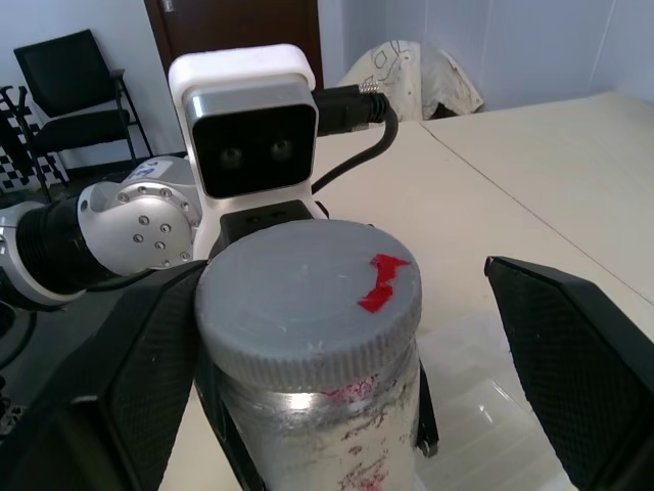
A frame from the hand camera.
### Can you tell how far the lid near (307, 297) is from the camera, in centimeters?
roughly 7.9 cm

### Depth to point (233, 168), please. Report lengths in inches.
roughly 5.6 in

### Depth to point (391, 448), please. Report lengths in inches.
roughly 3.4 in

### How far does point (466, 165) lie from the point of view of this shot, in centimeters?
roughly 54.6 cm

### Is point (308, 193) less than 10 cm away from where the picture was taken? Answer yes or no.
no

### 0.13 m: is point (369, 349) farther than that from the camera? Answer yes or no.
no

